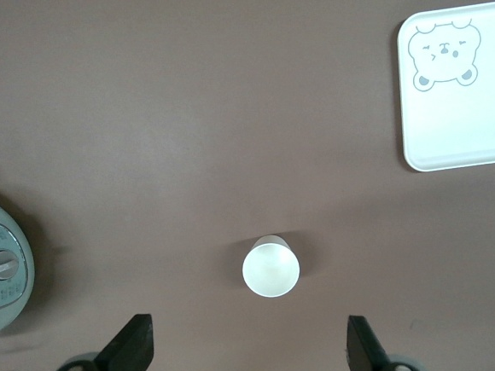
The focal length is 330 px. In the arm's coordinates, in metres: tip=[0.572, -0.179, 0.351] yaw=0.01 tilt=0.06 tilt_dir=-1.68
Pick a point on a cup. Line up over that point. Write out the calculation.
Cup: pixel (270, 263)
Where the gripper would land: (265, 213)
Offset right in the picture ≈ 0.007 m
Offset up in the picture ≈ -0.056 m
Picture right, in the arm's axes = (cos(yaw), sin(yaw)) = (cos(0.01), sin(0.01)) = (1.000, 0.010)
Picture up, in the arm's axes = (-sin(yaw), cos(yaw)) = (-0.010, 1.000)
Move = offset right × picture right + offset up × picture up = 0.007 × (1.000, 0.010) + (-0.056) × (-0.010, 1.000) = (0.008, -0.056) m
Goal = tip + move = (0.572, -0.179) + (0.008, -0.056) = (0.580, -0.235) m
Distance to move = √(0.008² + (-0.056)²) = 0.057 m
Lined up before the move (within 0.02 m)? 0.057 ≥ 0.02, so no
